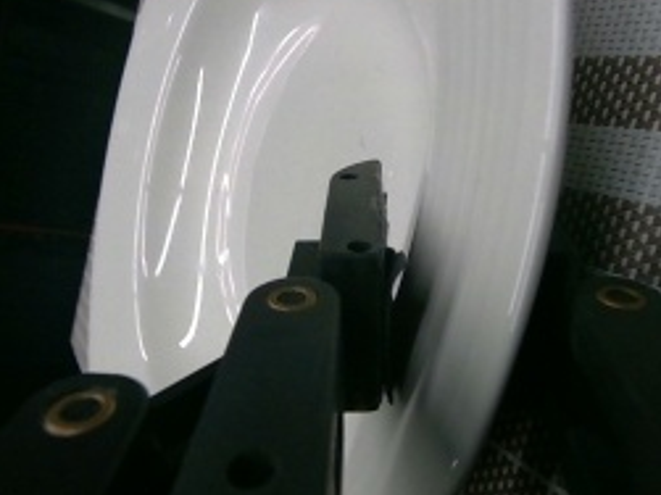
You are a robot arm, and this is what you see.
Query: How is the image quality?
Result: Dim and slightly blurry
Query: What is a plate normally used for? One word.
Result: Serving
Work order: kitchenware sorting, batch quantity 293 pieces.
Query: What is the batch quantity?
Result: The batch quantity is 293 pieces.
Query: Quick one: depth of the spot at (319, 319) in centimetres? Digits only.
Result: 7
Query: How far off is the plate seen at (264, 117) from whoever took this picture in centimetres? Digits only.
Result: 18
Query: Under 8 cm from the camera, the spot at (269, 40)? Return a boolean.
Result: false
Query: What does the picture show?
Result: A black gripper is at a glossy white dish, with a brown and grey woven surface at the right.
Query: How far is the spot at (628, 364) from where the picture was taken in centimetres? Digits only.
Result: 6
